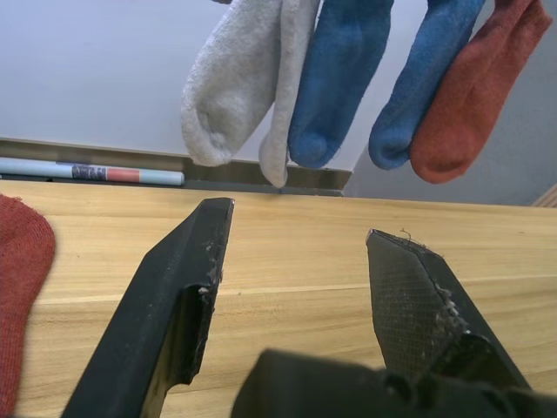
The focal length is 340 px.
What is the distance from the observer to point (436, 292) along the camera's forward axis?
66 millimetres

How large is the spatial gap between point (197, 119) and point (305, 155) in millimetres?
104

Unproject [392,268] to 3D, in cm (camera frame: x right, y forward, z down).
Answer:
(2.8, 8.3, 1.4)

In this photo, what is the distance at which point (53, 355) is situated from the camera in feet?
0.621

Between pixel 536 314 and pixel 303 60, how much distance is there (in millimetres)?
276

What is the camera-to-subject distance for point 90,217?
0.267m

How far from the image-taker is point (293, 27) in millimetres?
227

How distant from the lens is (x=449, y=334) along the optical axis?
0.200 ft

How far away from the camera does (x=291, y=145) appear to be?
30.5cm

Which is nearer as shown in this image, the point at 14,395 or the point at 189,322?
the point at 189,322

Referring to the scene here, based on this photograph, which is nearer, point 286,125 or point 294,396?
point 294,396

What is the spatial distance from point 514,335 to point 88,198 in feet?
1.169

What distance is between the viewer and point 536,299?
11.32 inches

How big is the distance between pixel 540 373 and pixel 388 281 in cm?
24.7

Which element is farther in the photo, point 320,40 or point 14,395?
point 320,40

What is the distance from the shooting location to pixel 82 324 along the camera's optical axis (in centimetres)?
20.5

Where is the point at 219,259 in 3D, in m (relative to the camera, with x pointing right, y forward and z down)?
(-0.011, 0.069, 0.010)

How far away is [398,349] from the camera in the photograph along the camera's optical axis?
7.6cm

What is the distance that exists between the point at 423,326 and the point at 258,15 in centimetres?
22.2

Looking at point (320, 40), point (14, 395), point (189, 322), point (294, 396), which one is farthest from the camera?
point (320, 40)

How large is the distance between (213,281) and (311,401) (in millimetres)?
28

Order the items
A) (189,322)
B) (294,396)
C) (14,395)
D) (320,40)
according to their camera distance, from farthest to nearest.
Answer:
(320,40), (14,395), (189,322), (294,396)

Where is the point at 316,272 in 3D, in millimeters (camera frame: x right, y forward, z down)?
(33, 284, 52)
